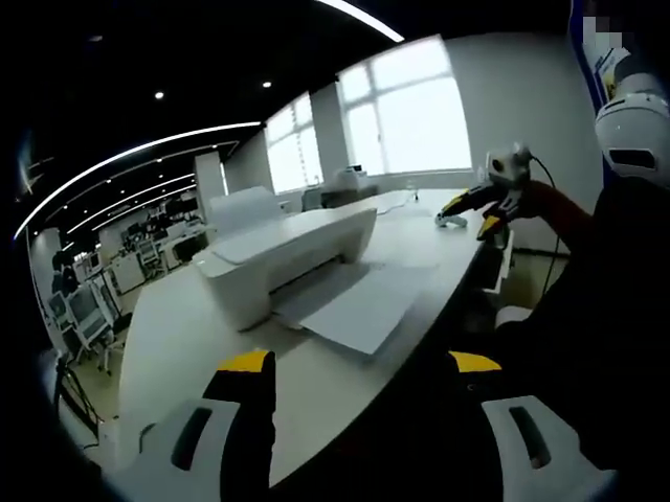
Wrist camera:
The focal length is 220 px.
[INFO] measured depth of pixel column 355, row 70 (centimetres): 238.6
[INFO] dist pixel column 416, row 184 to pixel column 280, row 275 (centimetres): 248.9
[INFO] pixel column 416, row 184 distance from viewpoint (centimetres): 257.7
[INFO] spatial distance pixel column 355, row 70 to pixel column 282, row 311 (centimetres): 339.3
